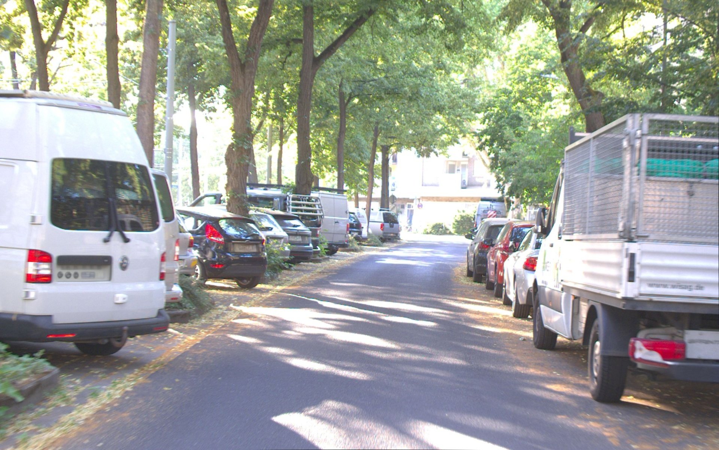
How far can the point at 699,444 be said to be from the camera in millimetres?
8895

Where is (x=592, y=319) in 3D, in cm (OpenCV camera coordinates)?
(216, 90, 1178)

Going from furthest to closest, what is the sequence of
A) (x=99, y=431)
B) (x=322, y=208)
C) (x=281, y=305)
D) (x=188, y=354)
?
(x=322, y=208) > (x=281, y=305) > (x=188, y=354) > (x=99, y=431)

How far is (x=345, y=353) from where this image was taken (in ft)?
45.6

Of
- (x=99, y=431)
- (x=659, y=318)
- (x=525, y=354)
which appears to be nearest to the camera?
(x=99, y=431)

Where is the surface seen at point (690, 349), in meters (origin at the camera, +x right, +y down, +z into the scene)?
(2.38, 0.91, 9.15)

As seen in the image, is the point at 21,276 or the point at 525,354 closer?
the point at 21,276

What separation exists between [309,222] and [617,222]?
2377 centimetres

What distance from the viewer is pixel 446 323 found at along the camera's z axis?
18.1 metres

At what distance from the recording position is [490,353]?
14.4m

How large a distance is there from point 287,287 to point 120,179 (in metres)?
13.7

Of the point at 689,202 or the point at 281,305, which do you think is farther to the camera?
the point at 281,305

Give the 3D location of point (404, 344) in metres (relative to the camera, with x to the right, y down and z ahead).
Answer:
(0.55, 1.43, 14.96)

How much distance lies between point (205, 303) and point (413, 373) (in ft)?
19.9

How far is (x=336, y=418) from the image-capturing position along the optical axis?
9.39 meters

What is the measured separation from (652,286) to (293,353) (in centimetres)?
544

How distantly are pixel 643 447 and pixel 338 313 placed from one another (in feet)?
35.3

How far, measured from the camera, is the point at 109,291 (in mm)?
11481

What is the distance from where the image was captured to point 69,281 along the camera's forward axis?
11144mm

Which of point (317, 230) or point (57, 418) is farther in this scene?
point (317, 230)

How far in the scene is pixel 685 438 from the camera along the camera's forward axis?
9156 mm

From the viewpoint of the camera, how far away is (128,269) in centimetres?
1175

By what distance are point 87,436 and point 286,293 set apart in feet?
50.5
